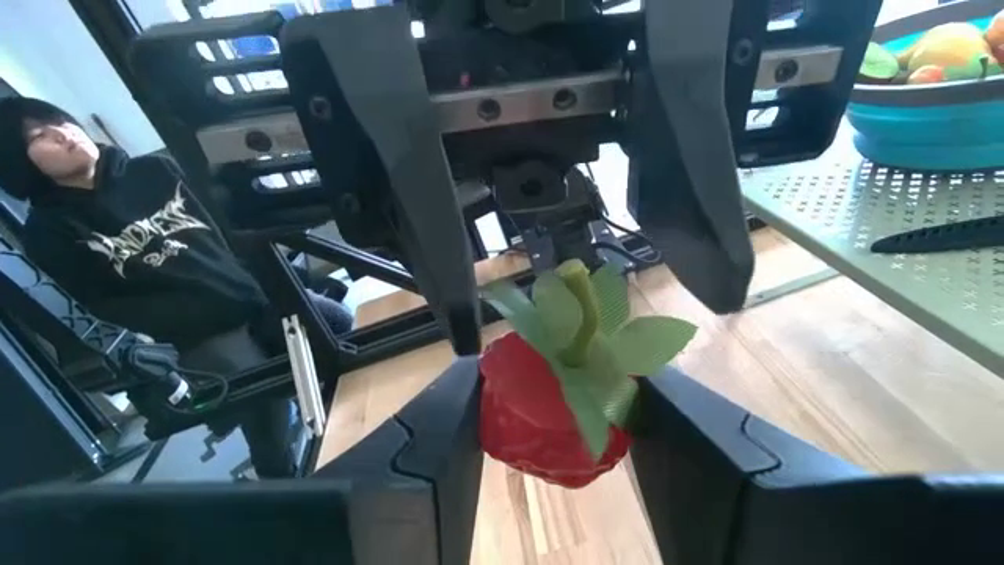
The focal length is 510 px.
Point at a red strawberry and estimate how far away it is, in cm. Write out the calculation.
Location: (531, 438)
Edges: (481, 374), (593, 477)
Size in pixels = √((593 − 481)² + (477 − 374)²) = 152 px
Physical size ≈ 2.7 cm
Distance from the camera = focal length × physical size / size in pixels = 510 × 2.7 / 152 = 9.1 cm
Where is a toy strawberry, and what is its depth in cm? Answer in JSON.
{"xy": [562, 366], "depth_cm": 9.5}
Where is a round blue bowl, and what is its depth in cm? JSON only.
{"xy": [929, 126], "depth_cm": 33.6}
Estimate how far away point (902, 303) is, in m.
0.290
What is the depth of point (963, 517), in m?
0.035
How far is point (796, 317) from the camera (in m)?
0.511
